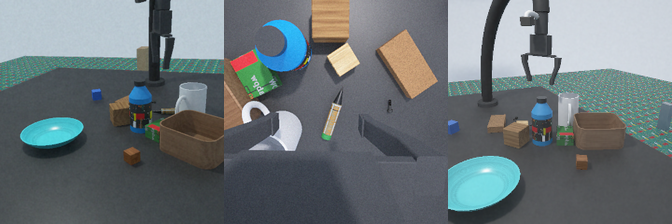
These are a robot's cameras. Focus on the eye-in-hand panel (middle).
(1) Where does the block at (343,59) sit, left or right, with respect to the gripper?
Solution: right
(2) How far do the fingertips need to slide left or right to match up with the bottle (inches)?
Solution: 1.7 to the left
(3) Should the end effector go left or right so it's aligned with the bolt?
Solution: right
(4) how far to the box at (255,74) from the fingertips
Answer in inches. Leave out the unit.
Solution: 6.8
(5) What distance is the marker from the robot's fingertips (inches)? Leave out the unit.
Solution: 6.0
